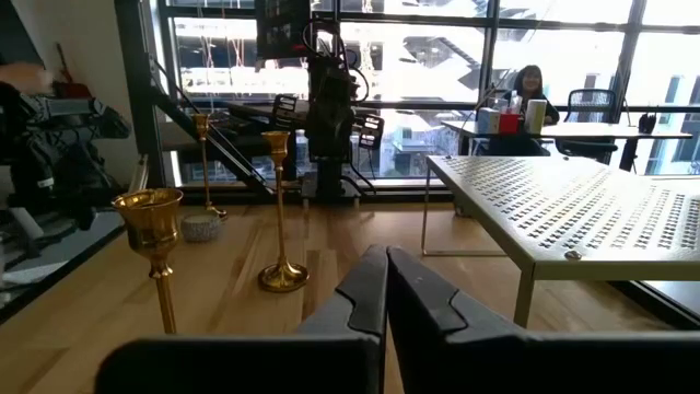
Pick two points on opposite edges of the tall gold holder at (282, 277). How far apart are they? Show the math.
Physical size ≈ 19.8 cm
Edge pixels: (283, 131), (283, 291)
Size in the image = 291 - 131 = 160 px
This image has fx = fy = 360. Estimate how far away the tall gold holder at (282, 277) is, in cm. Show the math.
Depth = focal length · physical size / size in the image = 360 · 19.8 / 160 = 44.5 cm
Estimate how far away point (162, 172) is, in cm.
72.1
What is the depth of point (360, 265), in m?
0.089
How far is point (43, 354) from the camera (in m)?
0.334
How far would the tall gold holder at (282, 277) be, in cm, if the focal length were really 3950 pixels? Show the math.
Depth = focal length · physical size / size in the image = 3950 · 19.8 / 160 = 488.8 cm
